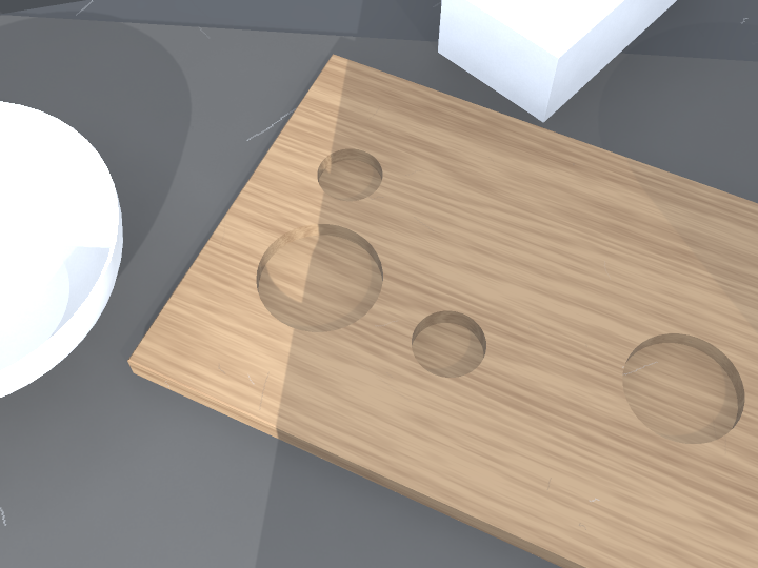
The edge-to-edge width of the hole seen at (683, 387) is 4cm.
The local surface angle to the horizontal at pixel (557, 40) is 0 deg.
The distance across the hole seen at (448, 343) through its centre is 2cm.
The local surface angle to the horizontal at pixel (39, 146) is 69 deg.
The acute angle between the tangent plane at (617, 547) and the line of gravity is 90 deg.
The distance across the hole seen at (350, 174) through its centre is 2cm.
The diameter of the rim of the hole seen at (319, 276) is 4cm.
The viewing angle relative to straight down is 31 deg.
